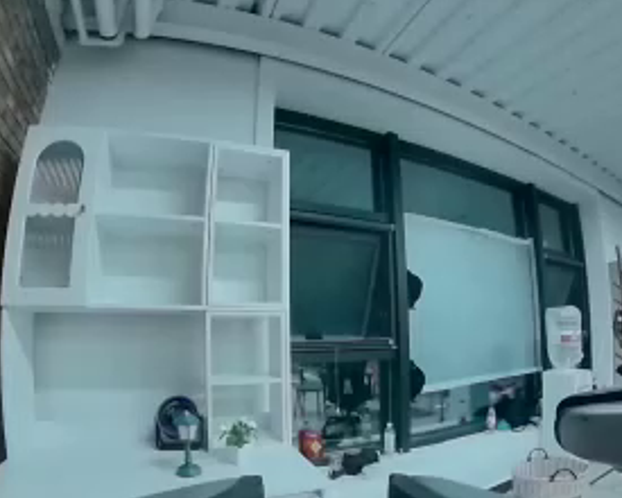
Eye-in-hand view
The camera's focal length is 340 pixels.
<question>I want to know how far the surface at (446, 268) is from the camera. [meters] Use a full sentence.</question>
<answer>The surface at (446, 268) is at a depth of 2.39 m.</answer>
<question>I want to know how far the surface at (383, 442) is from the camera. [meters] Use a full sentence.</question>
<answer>The surface at (383, 442) is at a depth of 1.85 m.</answer>
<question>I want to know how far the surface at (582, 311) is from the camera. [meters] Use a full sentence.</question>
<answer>The surface at (582, 311) is at a depth of 2.95 m.</answer>
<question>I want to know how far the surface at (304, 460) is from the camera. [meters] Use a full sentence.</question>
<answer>The surface at (304, 460) is at a depth of 0.96 m.</answer>
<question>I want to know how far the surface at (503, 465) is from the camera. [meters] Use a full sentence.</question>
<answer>The surface at (503, 465) is at a depth of 1.81 m.</answer>
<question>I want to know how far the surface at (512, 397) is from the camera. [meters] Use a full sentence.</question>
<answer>The surface at (512, 397) is at a depth of 2.41 m.</answer>
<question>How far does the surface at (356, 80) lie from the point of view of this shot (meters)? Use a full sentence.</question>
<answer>The surface at (356, 80) lies at roughly 2.02 m from the camera.</answer>
